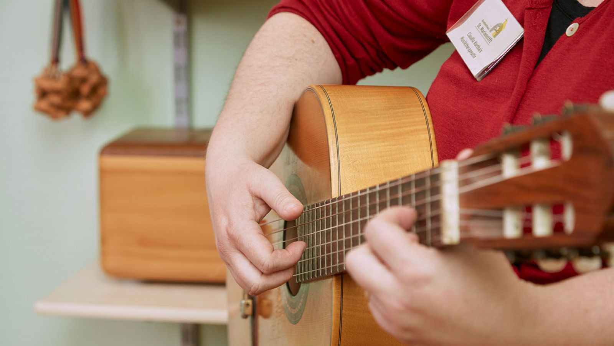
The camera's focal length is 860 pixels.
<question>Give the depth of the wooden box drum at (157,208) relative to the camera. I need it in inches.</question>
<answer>50.9 in</answer>
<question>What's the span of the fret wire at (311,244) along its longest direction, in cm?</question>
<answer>6.9 cm</answer>
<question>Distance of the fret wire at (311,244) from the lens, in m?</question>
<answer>0.868 m</answer>
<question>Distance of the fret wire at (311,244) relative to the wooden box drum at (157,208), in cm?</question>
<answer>48.3 cm</answer>
